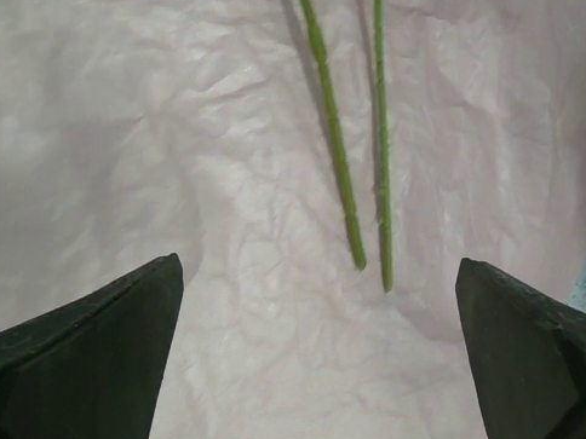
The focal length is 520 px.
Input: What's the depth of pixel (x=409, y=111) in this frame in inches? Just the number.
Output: 12.1
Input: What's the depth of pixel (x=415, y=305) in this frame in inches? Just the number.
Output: 12.9
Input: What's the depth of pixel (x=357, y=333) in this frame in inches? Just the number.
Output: 12.1
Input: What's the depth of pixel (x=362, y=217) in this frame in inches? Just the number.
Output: 11.9
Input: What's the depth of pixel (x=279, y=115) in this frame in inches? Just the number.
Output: 10.6
